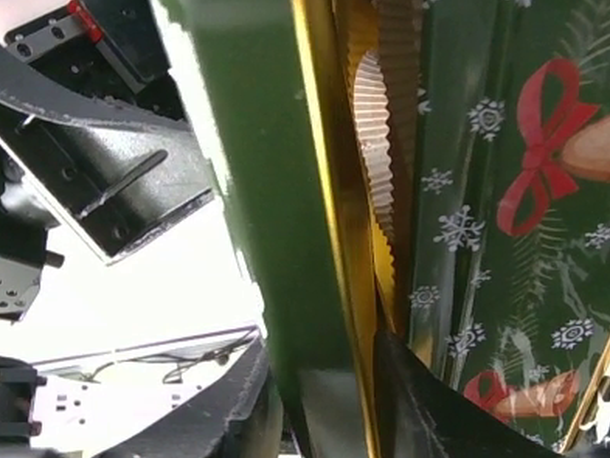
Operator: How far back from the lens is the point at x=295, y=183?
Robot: Around 3.0 inches.
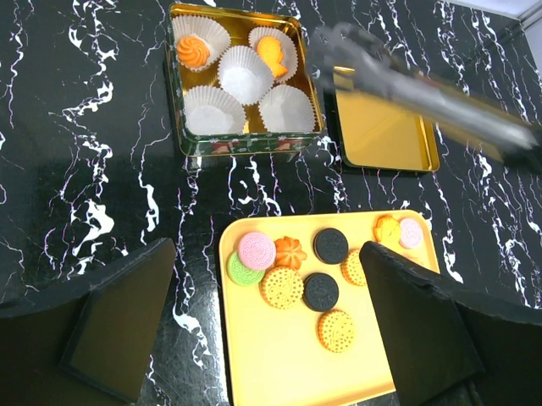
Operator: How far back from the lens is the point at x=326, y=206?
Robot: Around 17.3 inches.
